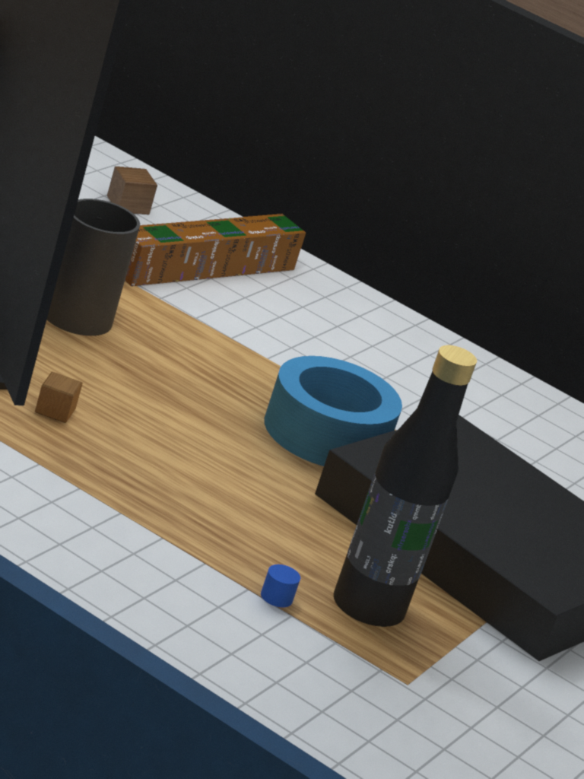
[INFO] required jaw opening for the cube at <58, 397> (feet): 0.1
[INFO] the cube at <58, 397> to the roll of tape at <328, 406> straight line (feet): 0.8
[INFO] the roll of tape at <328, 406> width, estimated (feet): 0.4
